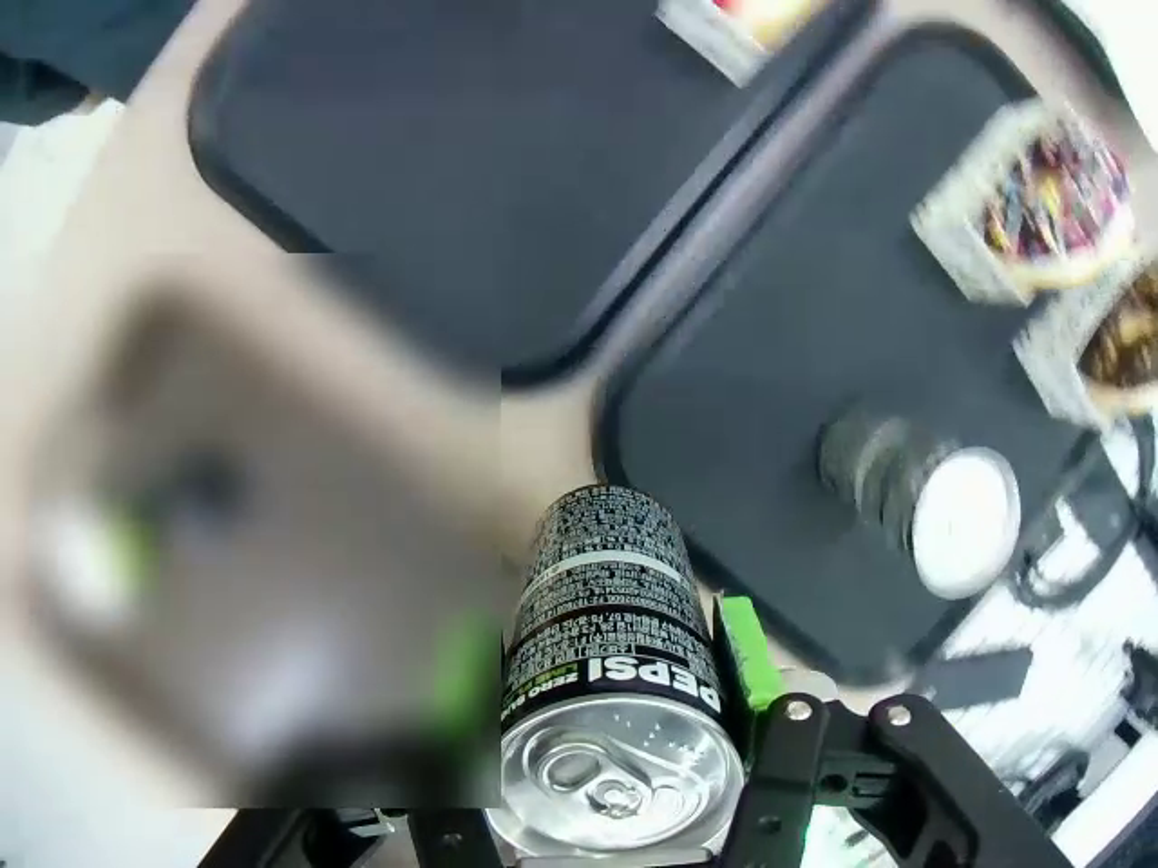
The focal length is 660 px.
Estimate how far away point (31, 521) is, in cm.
33.2
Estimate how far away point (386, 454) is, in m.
0.33
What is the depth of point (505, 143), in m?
0.29
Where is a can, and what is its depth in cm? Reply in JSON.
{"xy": [621, 760], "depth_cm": 9.8}
